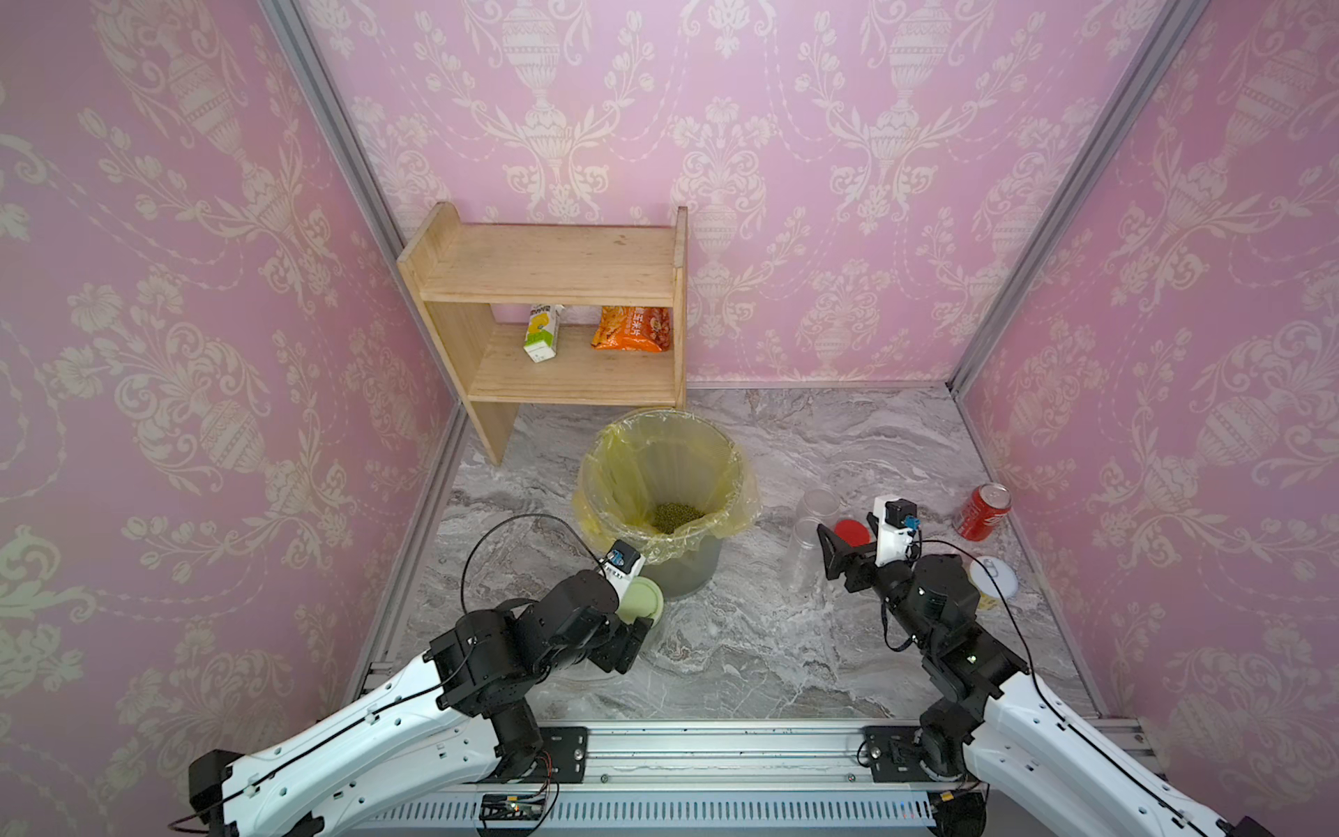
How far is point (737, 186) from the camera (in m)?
0.899
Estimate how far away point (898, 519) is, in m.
0.653
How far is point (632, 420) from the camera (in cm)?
81.0
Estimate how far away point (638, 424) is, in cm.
81.4
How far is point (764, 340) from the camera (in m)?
1.168
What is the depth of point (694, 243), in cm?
98.4
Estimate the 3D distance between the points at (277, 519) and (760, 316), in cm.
90.3
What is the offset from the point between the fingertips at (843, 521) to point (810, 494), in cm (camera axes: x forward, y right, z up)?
10.8, -2.5, 2.8
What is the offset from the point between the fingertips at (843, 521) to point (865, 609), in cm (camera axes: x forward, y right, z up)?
9.9, 6.8, -16.8
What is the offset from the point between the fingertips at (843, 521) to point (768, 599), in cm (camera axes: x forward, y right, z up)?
11.0, -9.6, -15.5
